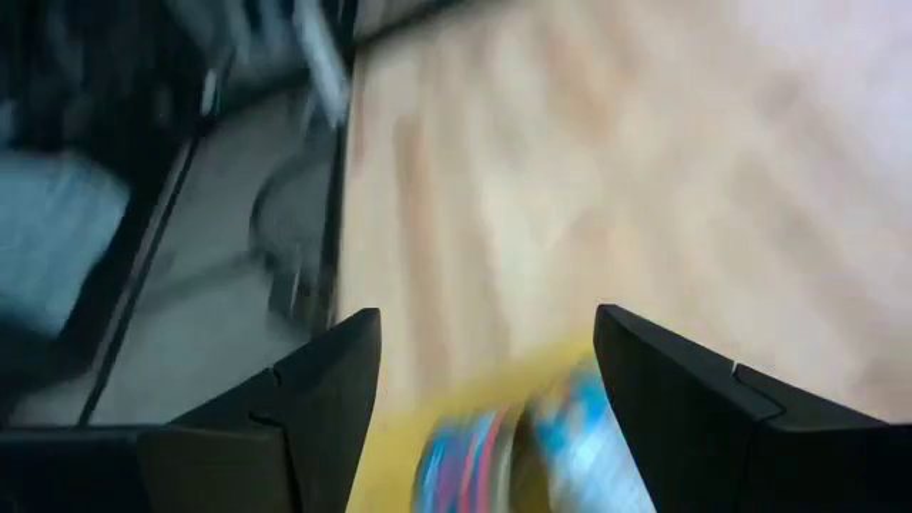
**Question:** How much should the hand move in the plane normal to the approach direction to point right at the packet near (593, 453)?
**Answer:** 4.2 centimetres to the right / 7.6 centimetres down

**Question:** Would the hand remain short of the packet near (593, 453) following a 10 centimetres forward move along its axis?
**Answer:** No

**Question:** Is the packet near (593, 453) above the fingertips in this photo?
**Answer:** No

